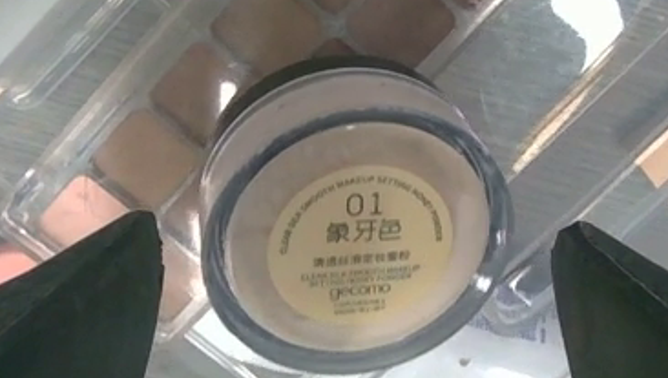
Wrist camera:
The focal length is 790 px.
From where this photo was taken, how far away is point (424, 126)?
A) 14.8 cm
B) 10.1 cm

A

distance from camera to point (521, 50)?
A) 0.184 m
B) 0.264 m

A

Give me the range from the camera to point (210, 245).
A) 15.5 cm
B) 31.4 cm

A

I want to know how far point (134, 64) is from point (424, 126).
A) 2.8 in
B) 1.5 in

A

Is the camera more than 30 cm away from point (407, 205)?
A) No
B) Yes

A

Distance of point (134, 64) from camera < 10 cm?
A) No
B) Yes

A

